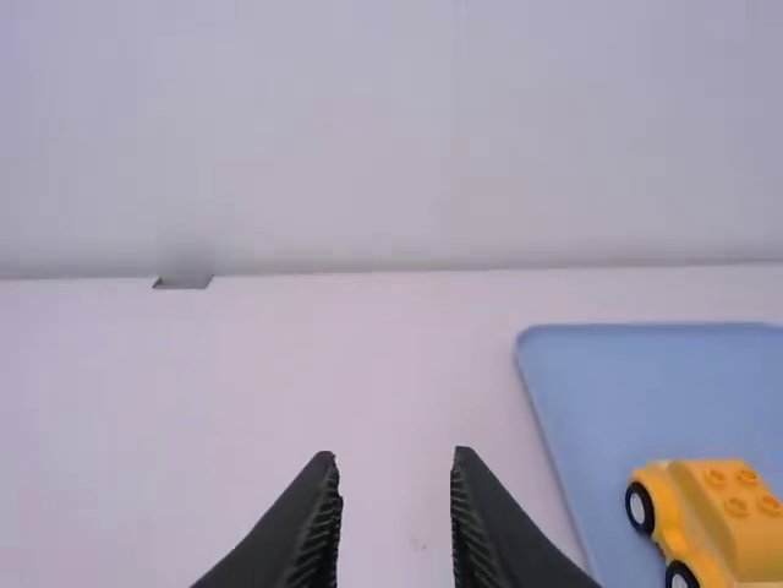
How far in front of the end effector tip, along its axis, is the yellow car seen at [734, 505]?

Looks like 101 millimetres.

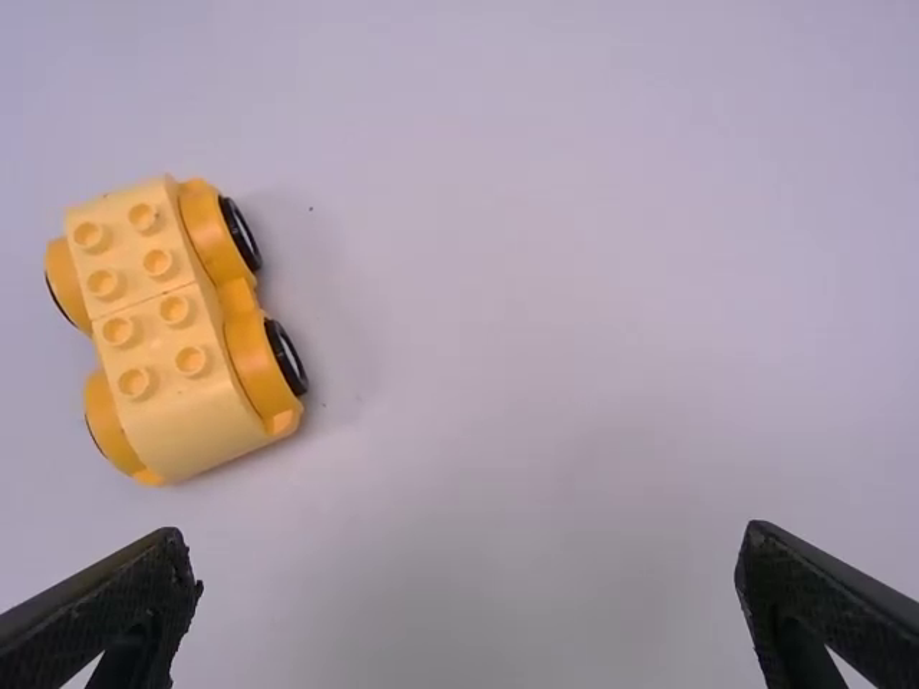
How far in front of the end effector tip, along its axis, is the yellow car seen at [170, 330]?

Looks like 73 millimetres.

